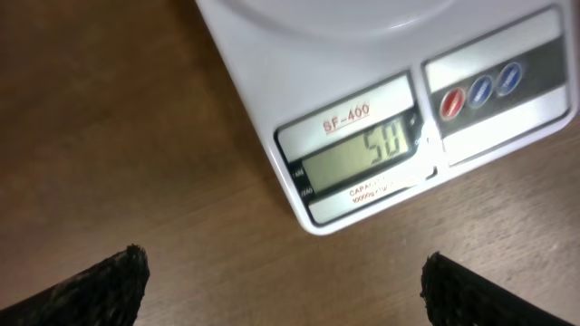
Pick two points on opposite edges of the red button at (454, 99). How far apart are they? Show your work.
True size ~ 1.6 cm
Edge pixels: (443, 117), (462, 89)
Size in pixels = sqrt((462 - 443)**2 + (117 - 89)**2) = 34 px
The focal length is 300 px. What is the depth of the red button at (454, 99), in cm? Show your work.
Depth = focal length * true size / size in pixels = 300 * 1.6 / 34 = 14.1 cm
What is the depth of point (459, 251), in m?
0.176
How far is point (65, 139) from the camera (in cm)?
15.1
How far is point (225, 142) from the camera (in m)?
0.156
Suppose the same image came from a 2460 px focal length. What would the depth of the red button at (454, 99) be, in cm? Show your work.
Depth = focal length * true size / size in pixels = 2460 * 1.6 / 34 = 115.8 cm
